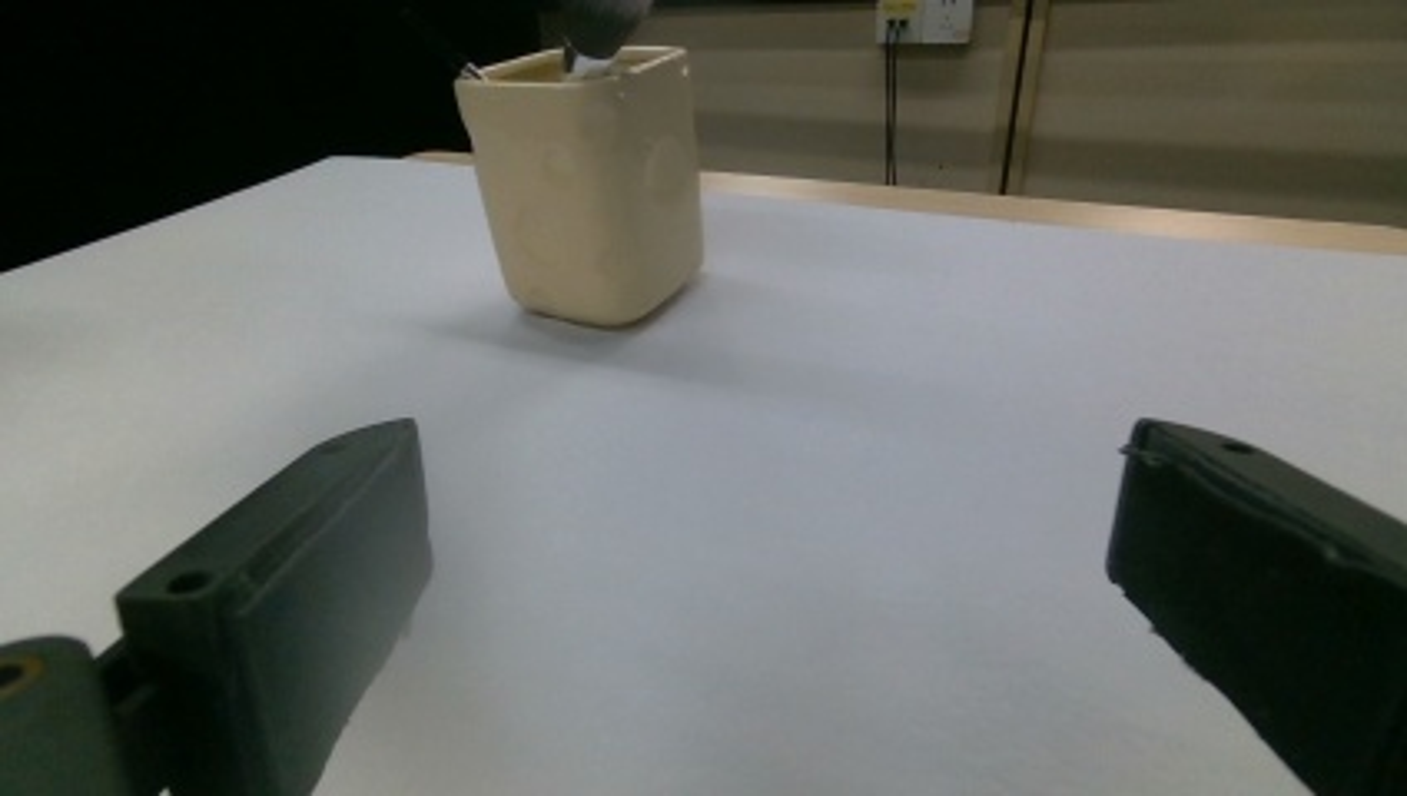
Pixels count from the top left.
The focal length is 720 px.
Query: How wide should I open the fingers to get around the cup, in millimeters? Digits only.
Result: 97
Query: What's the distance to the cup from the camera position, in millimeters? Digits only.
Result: 278
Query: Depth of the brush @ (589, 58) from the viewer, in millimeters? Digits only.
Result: 268
